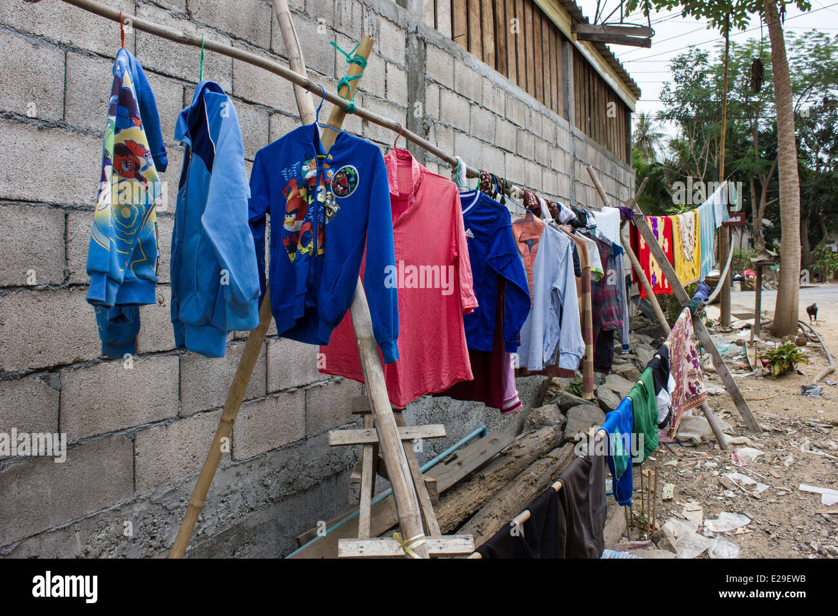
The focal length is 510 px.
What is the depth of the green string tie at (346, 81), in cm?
212.9
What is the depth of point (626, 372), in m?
7.09
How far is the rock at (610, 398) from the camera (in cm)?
576.2
